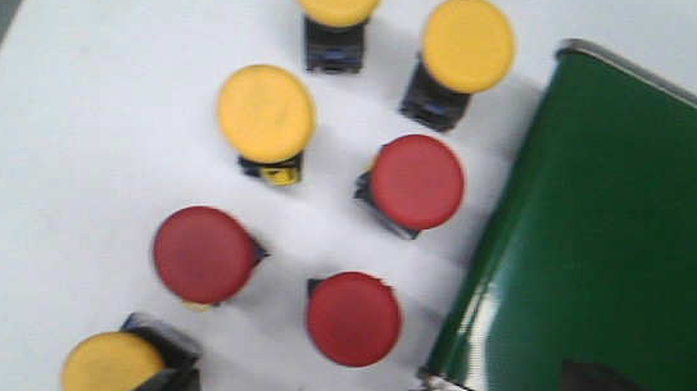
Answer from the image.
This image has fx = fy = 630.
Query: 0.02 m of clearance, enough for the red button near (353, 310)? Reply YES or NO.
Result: NO
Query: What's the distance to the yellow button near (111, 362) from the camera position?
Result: roughly 0.239 m
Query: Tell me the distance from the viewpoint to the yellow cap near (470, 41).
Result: roughly 0.252 m
